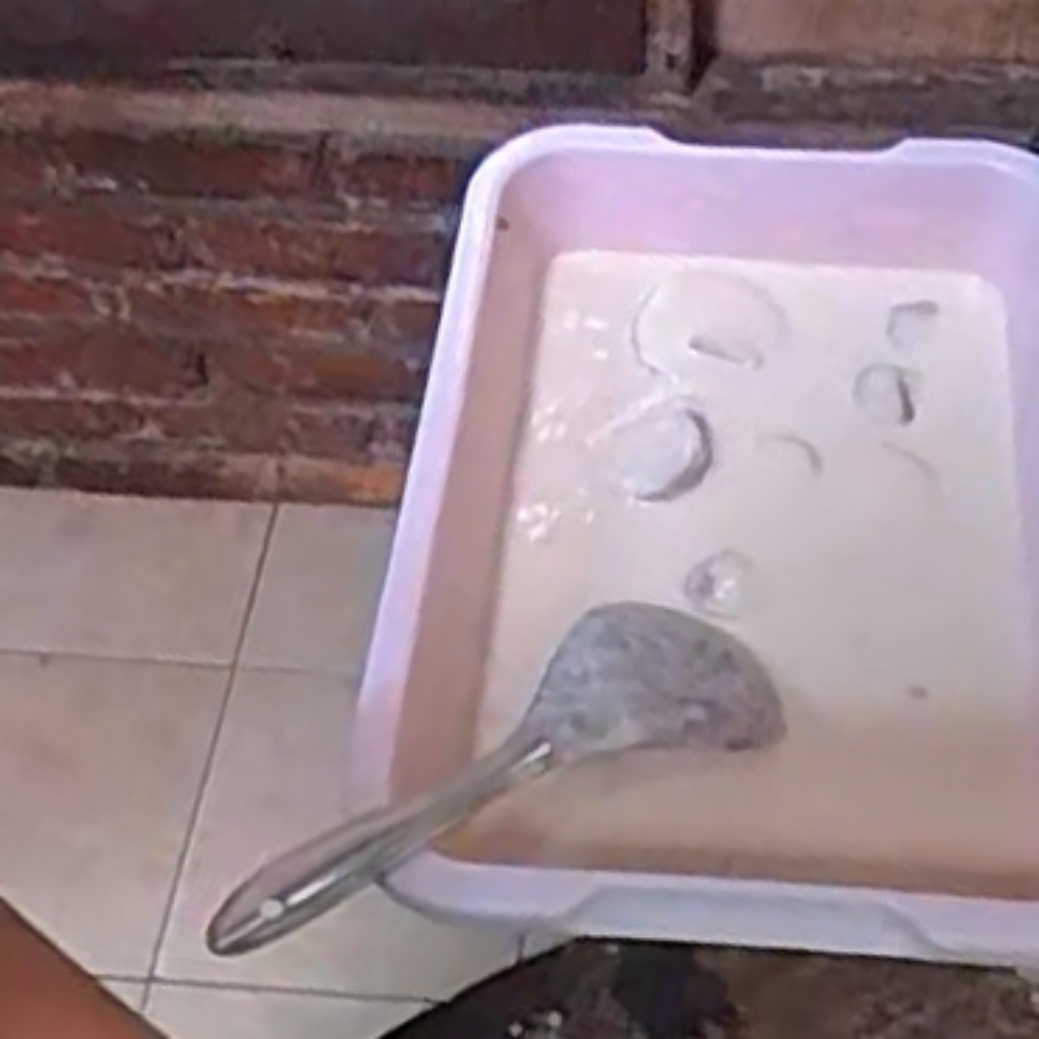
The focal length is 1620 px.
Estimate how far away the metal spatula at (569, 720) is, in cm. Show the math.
Edge pixels: (204, 935), (781, 701)
Real size ≈ 18.9 cm
Size in pixels = sqrt((781 - 204)^2 + (935 - 701)^2) = 623 px
Distance from the camera = focal length * real size / size in pixels = 1620 * 18.9 / 623 = 49.1 cm
